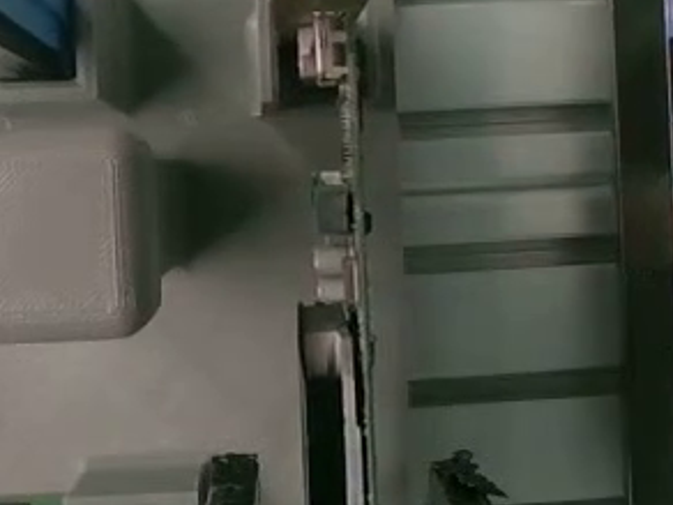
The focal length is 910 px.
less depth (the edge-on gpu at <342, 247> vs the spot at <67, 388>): the edge-on gpu at <342, 247>
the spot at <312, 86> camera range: 0.233 m
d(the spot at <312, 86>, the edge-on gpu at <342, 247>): 0.060 m
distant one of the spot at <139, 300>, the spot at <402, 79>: the spot at <402, 79>
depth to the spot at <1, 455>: 0.260 m
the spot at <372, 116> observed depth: 0.263 m
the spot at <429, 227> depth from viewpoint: 0.271 m
